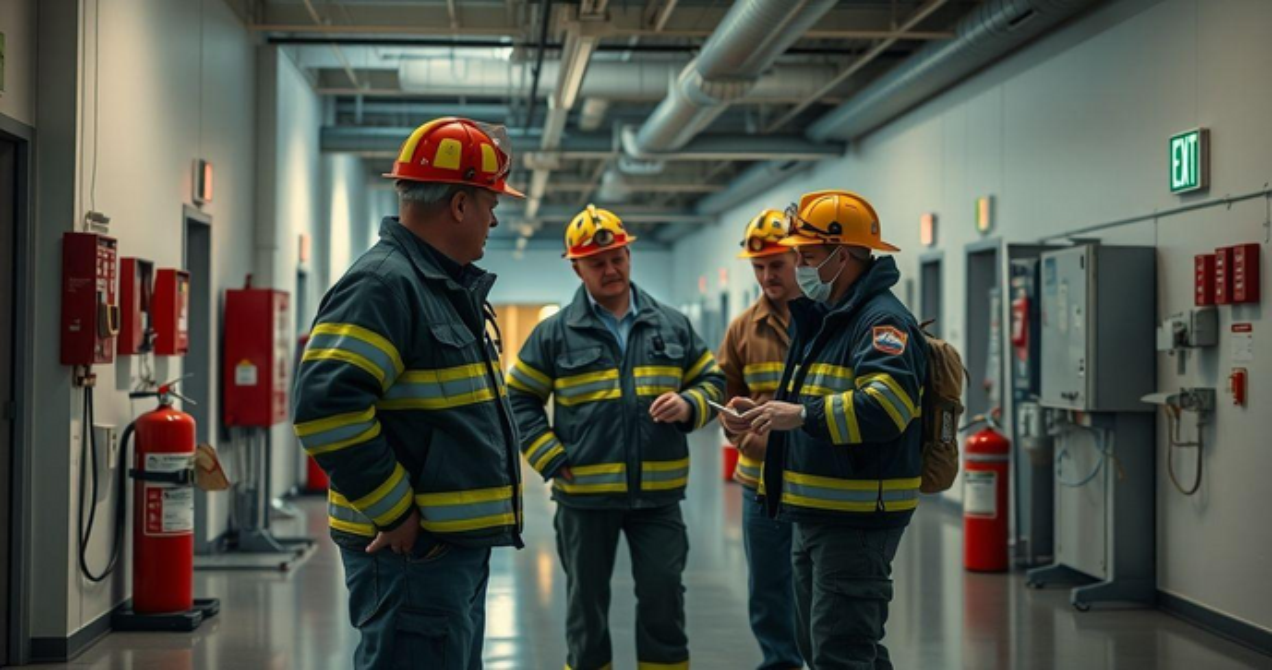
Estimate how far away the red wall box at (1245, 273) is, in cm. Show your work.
Edges: (1246, 243), (1245, 304)
Real span ≈ 28.1 cm
Span in pixels = √((1246 - 1245)² + (304 - 243)²) = 61 px
Focal length ≈ 1320 px
Distance = focal length · real span / span in pixels = 1320 · 28.1 / 61 = 608.1 cm
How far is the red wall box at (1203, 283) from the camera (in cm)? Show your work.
Edges: (1204, 253), (1204, 306)
Real span ≈ 25.9 cm
Span in pixels = 306 - 253 = 53 px
Distance = focal length · real span / span in pixels = 1320 · 25.9 / 53 = 645.1 cm
